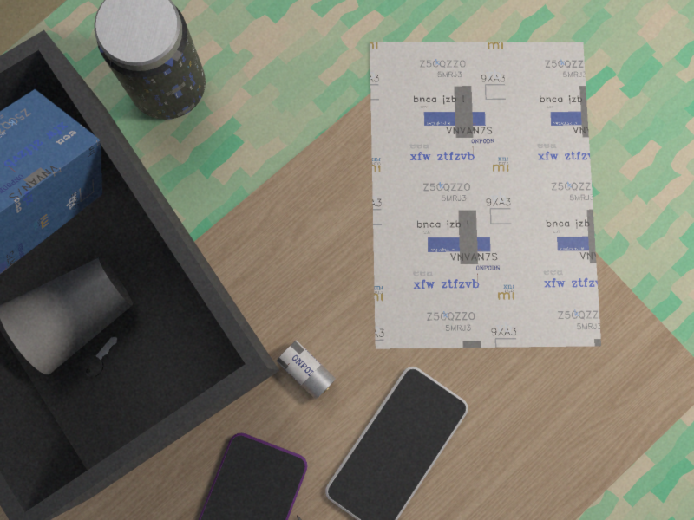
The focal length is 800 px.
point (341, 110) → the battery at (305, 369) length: 251 millimeters.
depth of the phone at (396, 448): 713 millimeters.
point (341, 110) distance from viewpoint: 767 millimeters.
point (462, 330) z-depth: 738 millimeters.
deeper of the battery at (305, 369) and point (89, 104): The battery at (305, 369).
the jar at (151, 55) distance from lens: 631 millimeters.
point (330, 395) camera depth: 726 millimeters.
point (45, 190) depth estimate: 560 millimeters.
